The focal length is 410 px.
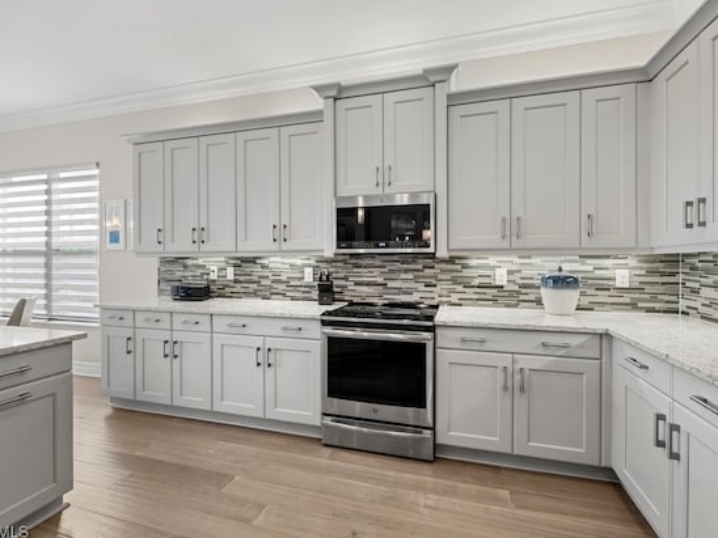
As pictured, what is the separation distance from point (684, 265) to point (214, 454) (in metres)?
3.39

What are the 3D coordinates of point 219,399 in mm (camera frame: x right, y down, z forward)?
(-1112, 1044, 3229)

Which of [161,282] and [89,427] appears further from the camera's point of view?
[161,282]

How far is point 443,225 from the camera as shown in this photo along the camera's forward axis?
2.90 meters

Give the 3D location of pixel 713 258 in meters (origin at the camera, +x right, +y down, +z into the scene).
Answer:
(2.05, -0.06, 2.36)

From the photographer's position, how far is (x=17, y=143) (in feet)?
16.1

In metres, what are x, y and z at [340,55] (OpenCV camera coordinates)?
(-0.16, -1.82, 3.46)

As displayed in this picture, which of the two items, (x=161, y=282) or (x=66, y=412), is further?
(x=161, y=282)

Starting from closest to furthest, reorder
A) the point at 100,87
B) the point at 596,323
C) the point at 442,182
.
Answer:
the point at 596,323 < the point at 442,182 < the point at 100,87

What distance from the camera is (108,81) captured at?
397cm

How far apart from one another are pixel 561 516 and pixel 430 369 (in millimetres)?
1015

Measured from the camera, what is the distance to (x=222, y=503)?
2206 mm

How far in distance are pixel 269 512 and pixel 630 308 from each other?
268cm

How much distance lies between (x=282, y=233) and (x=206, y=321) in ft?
3.07

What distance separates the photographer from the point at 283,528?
2.00 meters

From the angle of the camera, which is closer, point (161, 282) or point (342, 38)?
point (342, 38)

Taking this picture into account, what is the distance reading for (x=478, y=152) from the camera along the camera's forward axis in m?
2.87

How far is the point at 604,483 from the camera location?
2397mm

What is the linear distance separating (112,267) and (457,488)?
4106 mm

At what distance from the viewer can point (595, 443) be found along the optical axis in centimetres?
238

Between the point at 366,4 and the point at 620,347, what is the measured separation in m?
2.66

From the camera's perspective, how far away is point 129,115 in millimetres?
4390

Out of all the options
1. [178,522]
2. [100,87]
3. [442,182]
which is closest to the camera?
[178,522]
